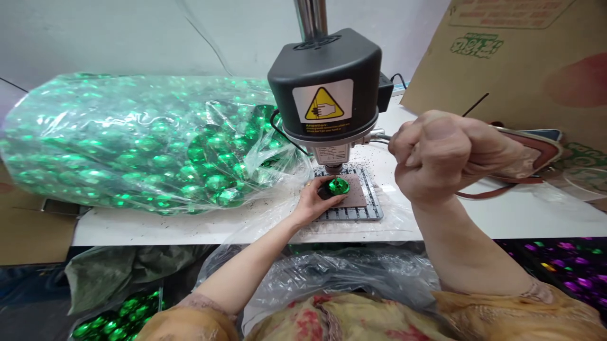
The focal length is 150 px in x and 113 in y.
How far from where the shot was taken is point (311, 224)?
0.350m

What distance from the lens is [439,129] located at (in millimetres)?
82

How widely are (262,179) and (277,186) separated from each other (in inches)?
1.61

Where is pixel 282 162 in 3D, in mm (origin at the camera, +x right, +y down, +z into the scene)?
(-56, -31, 444)

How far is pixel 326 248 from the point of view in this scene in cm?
70.0

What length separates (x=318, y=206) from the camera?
0.301 meters

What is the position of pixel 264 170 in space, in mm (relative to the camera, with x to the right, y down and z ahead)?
(-90, 1, 359)

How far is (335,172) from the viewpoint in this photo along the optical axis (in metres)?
0.251

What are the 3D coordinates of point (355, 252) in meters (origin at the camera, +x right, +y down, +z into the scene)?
(0.142, 0.284, 0.389)

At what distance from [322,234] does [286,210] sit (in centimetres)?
11.6

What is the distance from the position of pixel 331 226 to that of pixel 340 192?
0.361 ft

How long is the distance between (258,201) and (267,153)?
0.677 feet

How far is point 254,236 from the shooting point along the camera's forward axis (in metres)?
0.368

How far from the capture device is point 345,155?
19.0 centimetres

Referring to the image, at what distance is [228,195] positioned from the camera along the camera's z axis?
31.8 centimetres

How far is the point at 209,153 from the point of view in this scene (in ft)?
1.279

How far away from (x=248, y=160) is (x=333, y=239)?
291mm
